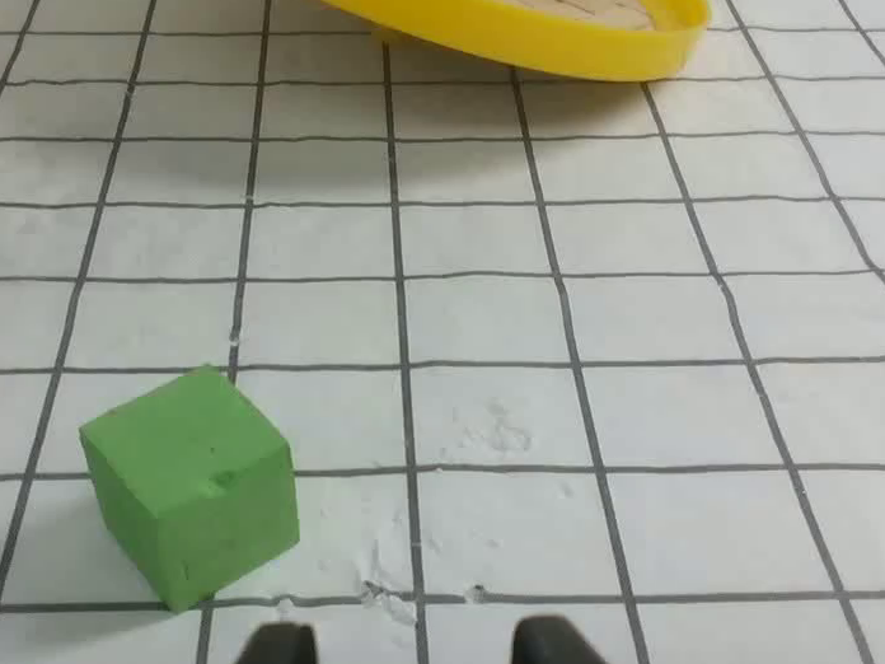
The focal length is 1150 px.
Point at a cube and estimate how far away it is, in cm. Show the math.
Location: (191, 467)
Edge pixels: (145, 395), (248, 572)
Size in pixels = √((248 − 145)² + (572 − 395)²) = 205 px
Real size ≈ 4.7 cm
Distance = focal length × real size ÷ size in pixels = 1150 × 4.7 ÷ 205 = 26.4 cm
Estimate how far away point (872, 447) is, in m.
0.301
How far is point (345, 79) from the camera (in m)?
0.443
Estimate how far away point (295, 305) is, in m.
0.343
